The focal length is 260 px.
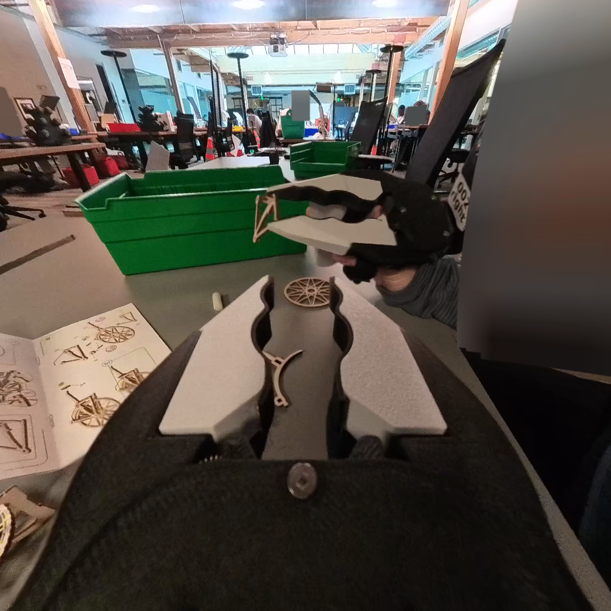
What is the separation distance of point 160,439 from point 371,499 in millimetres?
49

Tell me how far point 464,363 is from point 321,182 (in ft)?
0.65

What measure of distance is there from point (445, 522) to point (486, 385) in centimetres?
34.8

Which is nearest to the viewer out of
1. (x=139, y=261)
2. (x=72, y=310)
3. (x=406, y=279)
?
(x=406, y=279)

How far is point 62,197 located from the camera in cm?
367.8

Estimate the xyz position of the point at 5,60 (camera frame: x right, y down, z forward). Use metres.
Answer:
(-4.924, -4.024, 4.213)

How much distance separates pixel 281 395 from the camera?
0.642 feet

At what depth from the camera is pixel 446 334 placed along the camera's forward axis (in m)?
0.26

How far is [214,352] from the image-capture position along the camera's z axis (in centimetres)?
8.4

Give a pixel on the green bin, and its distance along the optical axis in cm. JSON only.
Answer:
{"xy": [185, 228], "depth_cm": 33.5}

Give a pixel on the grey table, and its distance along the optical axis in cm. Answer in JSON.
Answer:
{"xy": [82, 281], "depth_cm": 34.6}

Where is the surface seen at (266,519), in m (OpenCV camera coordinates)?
(-0.007, 0.038, 0.045)

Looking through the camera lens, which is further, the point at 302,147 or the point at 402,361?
the point at 302,147

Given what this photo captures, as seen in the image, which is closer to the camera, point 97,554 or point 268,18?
point 97,554

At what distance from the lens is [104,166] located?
4952mm

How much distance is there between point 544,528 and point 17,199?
5.61 meters

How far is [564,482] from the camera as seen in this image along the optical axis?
8.95 inches

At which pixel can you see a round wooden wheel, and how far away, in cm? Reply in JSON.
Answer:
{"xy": [307, 293], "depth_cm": 31.2}

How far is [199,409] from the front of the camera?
0.220 ft

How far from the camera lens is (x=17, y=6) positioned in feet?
13.98
